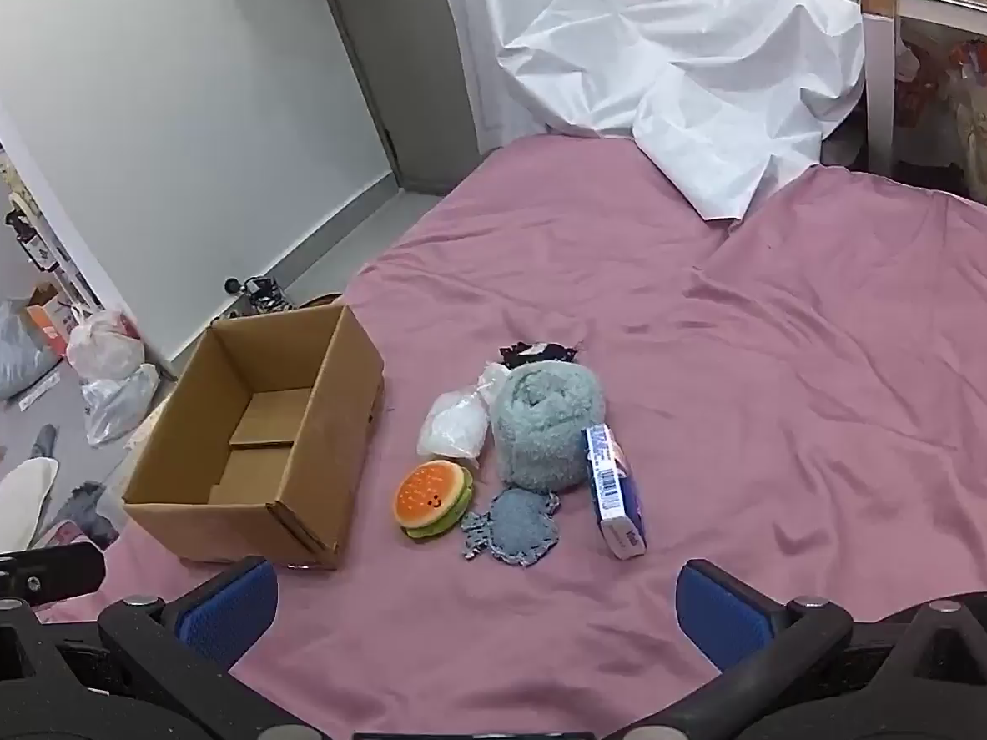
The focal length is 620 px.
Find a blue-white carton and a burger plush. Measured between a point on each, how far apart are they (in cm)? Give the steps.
Blue-white carton: at (614, 488), depth ≈ 35.4 cm
Burger plush: at (435, 499), depth ≈ 43.1 cm
Difference across the image ≈ 11.0 cm
Depth difference = 43.1 - 35.4 = 7.7 cm
Distance = √(difference across the image² + depth difference²) = √(11.0² + 7.7²) = 13.4 cm
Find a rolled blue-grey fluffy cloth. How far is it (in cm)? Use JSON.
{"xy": [546, 421], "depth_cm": 39.6}
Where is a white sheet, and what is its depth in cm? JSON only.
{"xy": [667, 29], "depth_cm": 76.3}
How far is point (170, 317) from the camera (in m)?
1.427
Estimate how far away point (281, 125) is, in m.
1.489
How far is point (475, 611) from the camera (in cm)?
38.8
